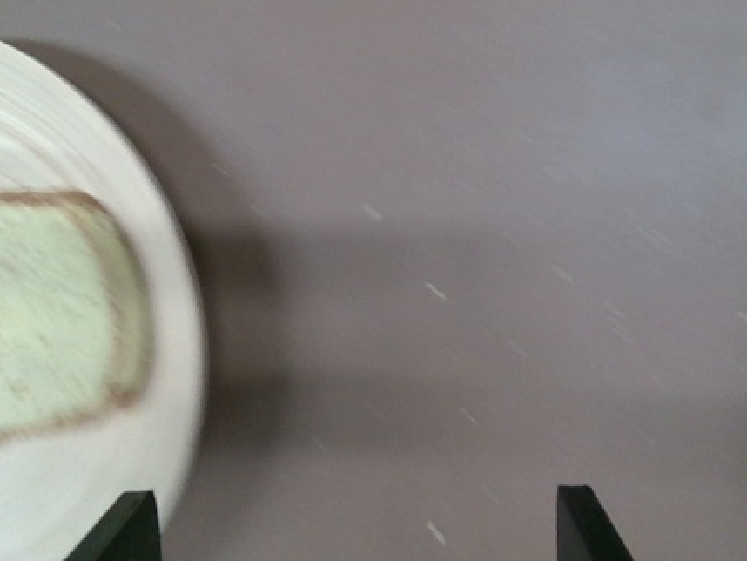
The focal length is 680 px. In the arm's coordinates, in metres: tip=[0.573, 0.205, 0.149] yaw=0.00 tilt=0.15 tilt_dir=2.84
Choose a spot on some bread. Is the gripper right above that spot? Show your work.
Bread: pixel (2, 321)
Spot straight below the gripper: (419, 364)
Error right in the image ≈ -0.169 m
Error up in the image ≈ 0.026 m
Image right, in the arm's axes = (cos(yaw), sin(yaw)) = (cos(0.00), sin(0.00)) = (1.000, 0.000)
Image up, in the arm's axes = (-sin(yaw), cos(yaw)) = (0.000, 1.000)
Move = error right × image right + error up × image up = -0.169 × (1.000, 0.000) + 0.026 × (0.000, 1.000) = (-0.169, 0.026) m
Target = tip + move = (0.573, 0.205) + (-0.169, 0.026) = (0.404, 0.231) m
Distance to move = √((-0.169)² + 0.026²) = 0.171 m
Lined up (within 0.02 m)? 0.171 ≥ 0.02, so no
